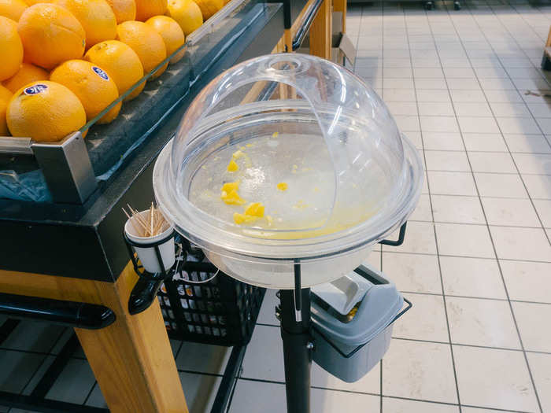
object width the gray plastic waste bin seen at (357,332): 15 cm
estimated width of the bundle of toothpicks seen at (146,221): 5 cm
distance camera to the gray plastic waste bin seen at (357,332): 110 cm
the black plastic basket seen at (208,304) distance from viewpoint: 143 cm
